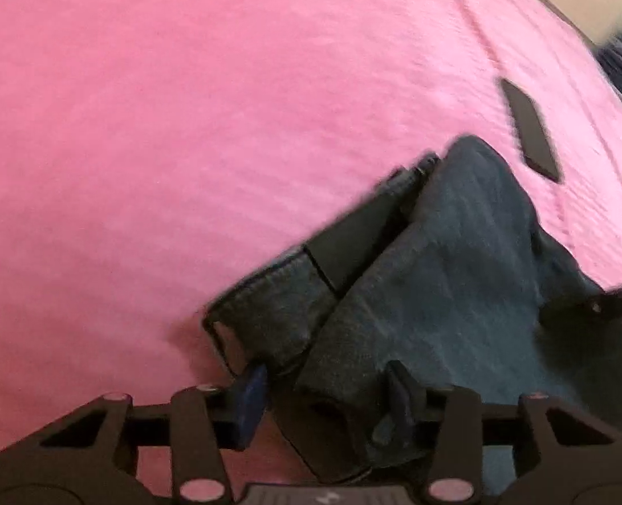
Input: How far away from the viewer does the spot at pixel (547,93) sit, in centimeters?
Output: roughly 52.7 cm
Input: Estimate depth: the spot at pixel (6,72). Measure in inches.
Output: roughly 7.7 in
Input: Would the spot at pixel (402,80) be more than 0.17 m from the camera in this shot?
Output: yes
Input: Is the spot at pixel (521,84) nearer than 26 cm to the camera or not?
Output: no
